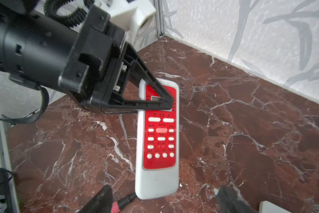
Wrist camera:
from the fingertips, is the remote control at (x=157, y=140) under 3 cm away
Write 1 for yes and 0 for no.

0

